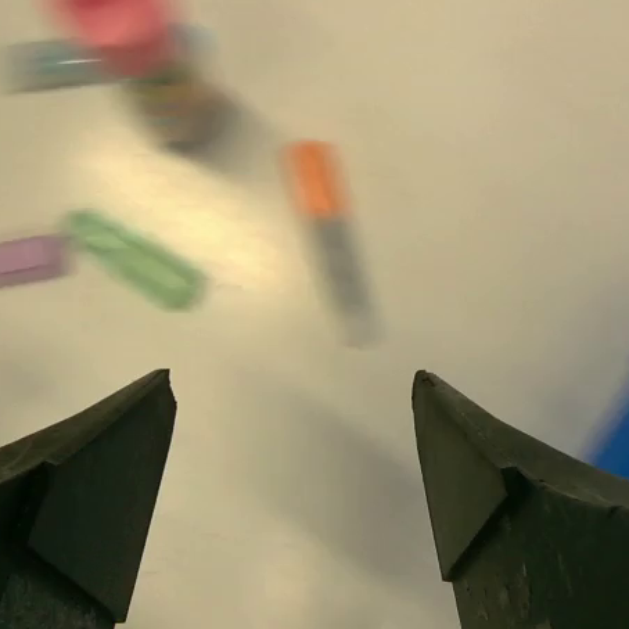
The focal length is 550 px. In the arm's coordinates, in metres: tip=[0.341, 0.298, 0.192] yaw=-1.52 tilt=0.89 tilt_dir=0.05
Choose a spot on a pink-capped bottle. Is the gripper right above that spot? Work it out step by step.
Pink-capped bottle: pixel (123, 24)
Spot straight below the gripper: (306, 352)
Gap right in the image ≈ -0.066 m
Gap up in the image ≈ 0.132 m
Image right, in the arm's axes = (cos(yaw), sin(yaw)) = (cos(-1.52), sin(-1.52)) = (0.051, -0.999)
Image up, in the arm's axes = (-sin(yaw), cos(yaw)) = (0.999, 0.051)
Move = gap right · image right + gap up · image up = -0.066 · (0.051, -0.999) + 0.132 · (0.999, 0.051) = (0.129, 0.073) m
Goal = tip + move = (0.341, 0.298) + (0.129, 0.073) = (0.470, 0.371) m
Length of the move = √(0.129² + 0.073²) = 0.148 m
Lined up (within 0.02 m)? 0.148 ≥ 0.02, so no
